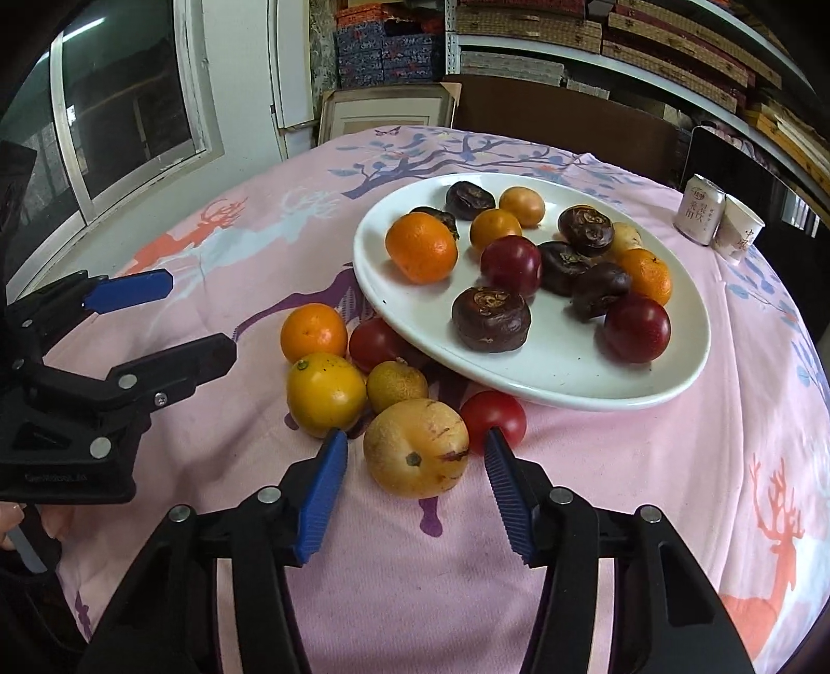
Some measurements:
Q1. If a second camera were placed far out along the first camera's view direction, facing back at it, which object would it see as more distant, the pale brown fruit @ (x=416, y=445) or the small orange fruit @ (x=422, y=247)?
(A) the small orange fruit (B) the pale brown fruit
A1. B

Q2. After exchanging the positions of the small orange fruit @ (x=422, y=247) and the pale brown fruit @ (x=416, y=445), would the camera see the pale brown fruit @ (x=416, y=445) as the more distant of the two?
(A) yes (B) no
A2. A

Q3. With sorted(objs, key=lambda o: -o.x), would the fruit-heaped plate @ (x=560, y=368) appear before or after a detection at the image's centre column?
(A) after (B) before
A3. B

